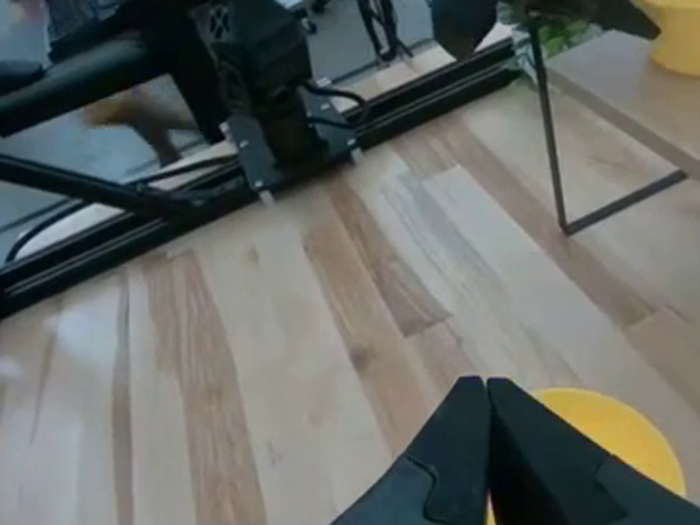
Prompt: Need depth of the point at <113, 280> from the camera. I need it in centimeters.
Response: 67.7

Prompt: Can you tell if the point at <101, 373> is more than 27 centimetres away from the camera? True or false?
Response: true

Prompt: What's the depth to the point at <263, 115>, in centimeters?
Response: 65.0

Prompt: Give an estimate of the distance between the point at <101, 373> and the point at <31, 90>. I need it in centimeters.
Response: 71.1

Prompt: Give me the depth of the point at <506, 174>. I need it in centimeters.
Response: 57.8

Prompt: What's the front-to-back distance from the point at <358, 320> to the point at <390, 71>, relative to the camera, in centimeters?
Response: 30.6

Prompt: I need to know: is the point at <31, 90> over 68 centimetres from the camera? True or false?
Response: true

